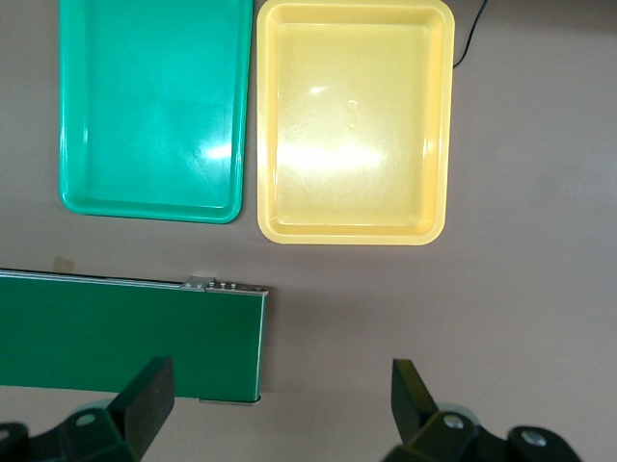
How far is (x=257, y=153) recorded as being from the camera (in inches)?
20.34

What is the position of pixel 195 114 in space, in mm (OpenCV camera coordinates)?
(-165, -169, 531)

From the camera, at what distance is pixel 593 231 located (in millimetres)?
562

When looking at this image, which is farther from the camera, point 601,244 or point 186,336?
point 601,244

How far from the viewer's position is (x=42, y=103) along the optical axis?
1.724ft

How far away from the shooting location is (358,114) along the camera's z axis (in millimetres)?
535

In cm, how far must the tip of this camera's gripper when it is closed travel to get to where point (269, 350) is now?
42.7

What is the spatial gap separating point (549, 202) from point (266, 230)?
425mm

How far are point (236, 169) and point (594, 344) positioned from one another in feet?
2.010

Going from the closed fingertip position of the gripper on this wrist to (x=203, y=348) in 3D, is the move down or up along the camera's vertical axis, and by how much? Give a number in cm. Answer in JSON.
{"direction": "down", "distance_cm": 9.6}

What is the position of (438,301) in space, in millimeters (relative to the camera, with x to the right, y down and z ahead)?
(194, 106, 568)

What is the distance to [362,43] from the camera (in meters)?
0.525

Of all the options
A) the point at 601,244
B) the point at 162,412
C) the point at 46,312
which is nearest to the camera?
the point at 162,412

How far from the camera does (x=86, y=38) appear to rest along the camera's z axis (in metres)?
0.516

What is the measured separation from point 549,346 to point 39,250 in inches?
31.15

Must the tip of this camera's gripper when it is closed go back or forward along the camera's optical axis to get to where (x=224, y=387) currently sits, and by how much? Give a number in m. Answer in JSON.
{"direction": "forward", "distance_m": 0.340}

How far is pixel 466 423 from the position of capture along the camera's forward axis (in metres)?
0.103

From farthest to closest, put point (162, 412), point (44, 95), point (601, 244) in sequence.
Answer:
point (601, 244)
point (44, 95)
point (162, 412)

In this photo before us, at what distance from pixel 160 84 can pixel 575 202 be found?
0.634m

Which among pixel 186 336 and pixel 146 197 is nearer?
pixel 186 336

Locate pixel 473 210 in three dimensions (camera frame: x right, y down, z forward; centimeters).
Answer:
(24.3, -3.3, 55.5)

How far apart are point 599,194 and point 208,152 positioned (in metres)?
0.585

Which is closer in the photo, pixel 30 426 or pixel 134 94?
pixel 134 94

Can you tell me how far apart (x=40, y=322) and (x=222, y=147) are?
0.336 m

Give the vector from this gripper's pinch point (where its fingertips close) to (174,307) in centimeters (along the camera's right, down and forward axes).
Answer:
(-16.7, 3.9, 32.4)

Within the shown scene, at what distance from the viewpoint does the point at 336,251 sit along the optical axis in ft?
1.826

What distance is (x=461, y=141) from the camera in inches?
21.42
